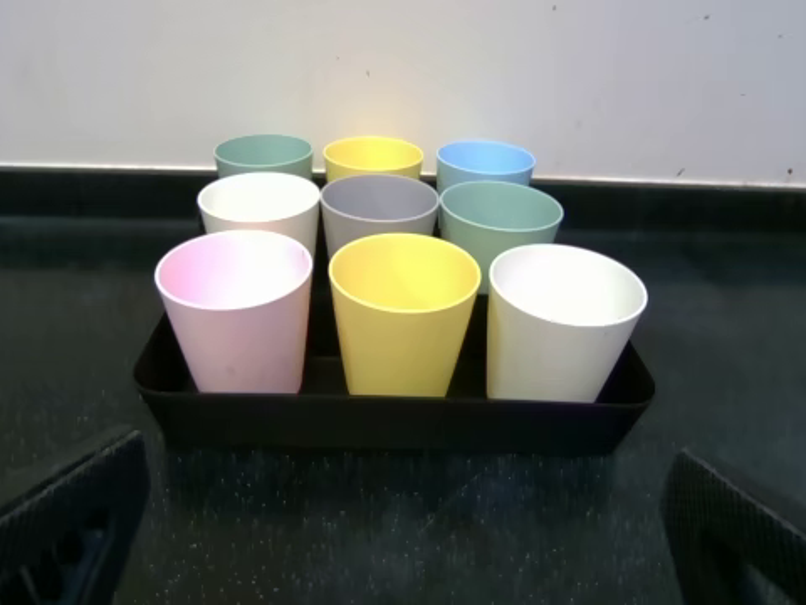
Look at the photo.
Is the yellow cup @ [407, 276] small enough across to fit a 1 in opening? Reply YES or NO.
NO.
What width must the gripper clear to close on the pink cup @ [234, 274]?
I'd say 2.5 in.
